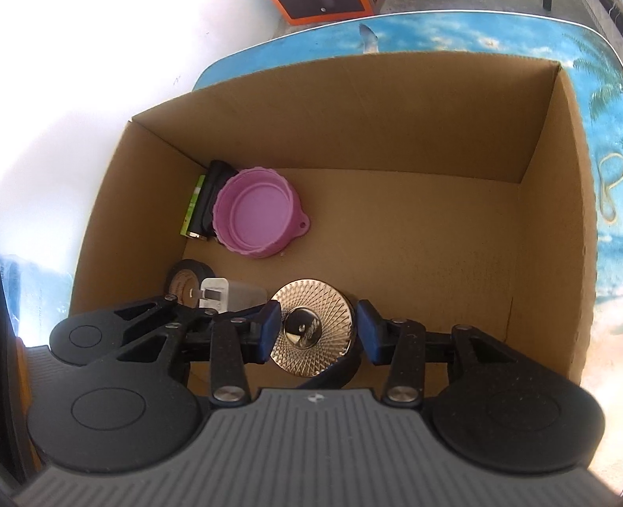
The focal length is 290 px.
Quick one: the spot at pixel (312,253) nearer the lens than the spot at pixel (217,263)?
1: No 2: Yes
2
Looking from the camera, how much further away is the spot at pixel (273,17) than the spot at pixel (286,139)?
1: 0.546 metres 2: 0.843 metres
2
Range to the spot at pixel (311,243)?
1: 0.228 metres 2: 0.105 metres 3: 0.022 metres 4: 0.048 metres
1
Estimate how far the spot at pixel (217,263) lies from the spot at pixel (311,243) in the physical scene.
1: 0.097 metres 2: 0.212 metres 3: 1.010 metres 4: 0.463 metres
1
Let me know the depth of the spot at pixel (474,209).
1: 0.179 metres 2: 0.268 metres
1
